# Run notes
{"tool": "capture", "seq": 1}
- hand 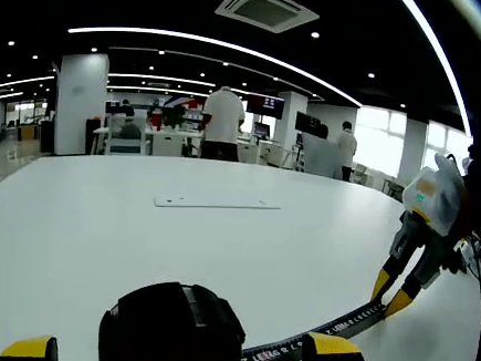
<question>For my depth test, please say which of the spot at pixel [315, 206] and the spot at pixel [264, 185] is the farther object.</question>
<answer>The spot at pixel [264, 185].</answer>
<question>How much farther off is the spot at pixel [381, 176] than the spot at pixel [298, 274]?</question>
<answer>470 cm.</answer>
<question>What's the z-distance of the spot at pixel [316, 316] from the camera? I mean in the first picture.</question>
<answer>21 cm.</answer>
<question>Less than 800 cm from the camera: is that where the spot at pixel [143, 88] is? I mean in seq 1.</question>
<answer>Yes.</answer>
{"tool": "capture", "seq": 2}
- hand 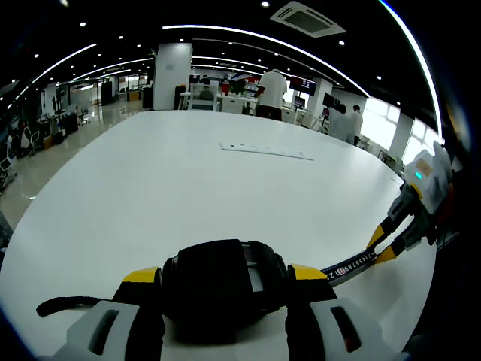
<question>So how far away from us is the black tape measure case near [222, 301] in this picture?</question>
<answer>6 cm.</answer>
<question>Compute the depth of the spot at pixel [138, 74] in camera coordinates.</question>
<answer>409 cm.</answer>
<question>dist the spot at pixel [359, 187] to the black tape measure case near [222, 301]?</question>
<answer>46 cm.</answer>
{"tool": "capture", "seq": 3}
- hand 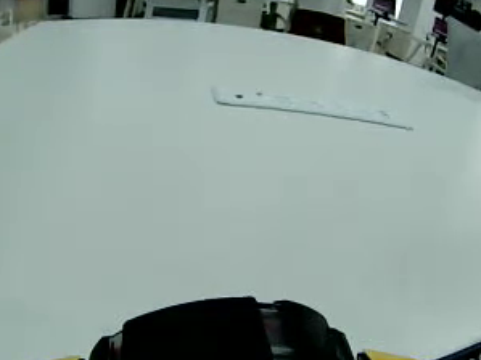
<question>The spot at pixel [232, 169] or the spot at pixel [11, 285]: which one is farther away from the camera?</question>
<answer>The spot at pixel [232, 169].</answer>
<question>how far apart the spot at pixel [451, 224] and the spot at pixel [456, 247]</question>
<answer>3 cm.</answer>
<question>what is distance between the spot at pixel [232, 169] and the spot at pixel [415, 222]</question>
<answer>16 cm.</answer>
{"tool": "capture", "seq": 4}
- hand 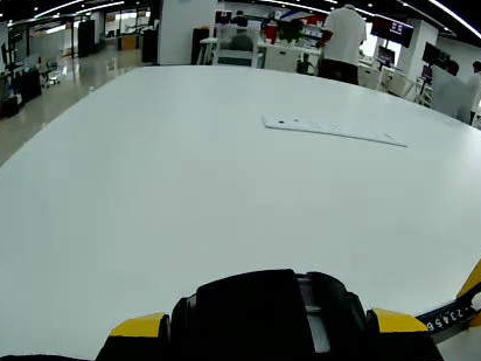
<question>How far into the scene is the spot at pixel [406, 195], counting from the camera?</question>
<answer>25 cm.</answer>
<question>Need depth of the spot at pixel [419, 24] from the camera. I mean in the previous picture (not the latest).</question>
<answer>511 cm.</answer>
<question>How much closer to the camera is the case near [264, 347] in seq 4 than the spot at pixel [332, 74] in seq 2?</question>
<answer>375 cm.</answer>
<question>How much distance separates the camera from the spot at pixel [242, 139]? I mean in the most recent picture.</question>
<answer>34 cm.</answer>
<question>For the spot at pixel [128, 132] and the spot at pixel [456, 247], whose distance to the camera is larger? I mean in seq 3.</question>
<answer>The spot at pixel [128, 132].</answer>
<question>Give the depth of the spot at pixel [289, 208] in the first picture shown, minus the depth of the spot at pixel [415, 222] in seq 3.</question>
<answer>28 cm.</answer>
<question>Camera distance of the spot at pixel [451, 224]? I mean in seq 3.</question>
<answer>26 cm.</answer>
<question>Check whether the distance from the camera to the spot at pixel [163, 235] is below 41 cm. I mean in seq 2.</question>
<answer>Yes.</answer>
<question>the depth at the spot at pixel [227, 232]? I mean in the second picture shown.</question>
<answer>19 cm.</answer>
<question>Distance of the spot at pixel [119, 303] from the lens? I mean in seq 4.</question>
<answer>14 cm.</answer>
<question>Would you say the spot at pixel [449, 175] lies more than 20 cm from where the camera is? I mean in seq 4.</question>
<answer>Yes.</answer>
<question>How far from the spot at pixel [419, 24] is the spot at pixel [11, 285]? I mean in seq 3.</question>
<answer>665 cm.</answer>
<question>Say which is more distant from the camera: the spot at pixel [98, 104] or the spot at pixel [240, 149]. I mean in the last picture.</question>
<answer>The spot at pixel [98, 104].</answer>
